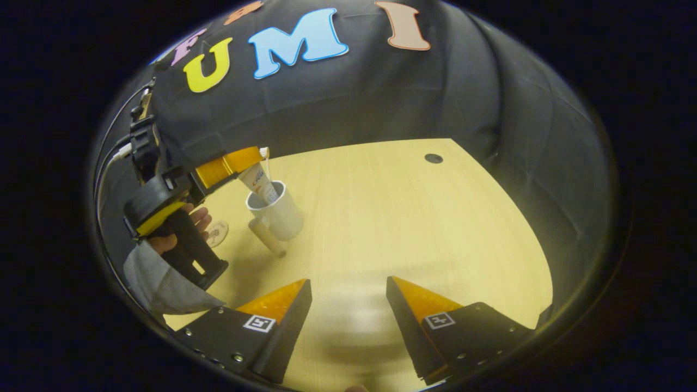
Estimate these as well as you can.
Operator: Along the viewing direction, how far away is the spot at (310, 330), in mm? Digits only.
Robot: 187
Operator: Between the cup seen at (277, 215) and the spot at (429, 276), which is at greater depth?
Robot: cup seen at (277, 215)
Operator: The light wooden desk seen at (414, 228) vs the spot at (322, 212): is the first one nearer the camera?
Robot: Yes
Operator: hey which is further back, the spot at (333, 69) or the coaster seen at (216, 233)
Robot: spot at (333, 69)
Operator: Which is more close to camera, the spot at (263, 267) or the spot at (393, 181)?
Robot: spot at (263, 267)
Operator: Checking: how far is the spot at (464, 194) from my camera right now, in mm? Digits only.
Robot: 349
